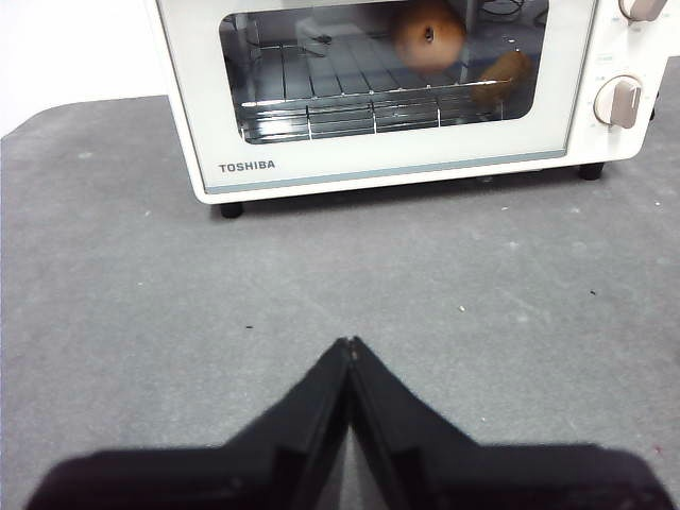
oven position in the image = (x=320, y=171)
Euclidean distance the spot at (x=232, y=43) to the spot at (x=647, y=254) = 31.6 cm.
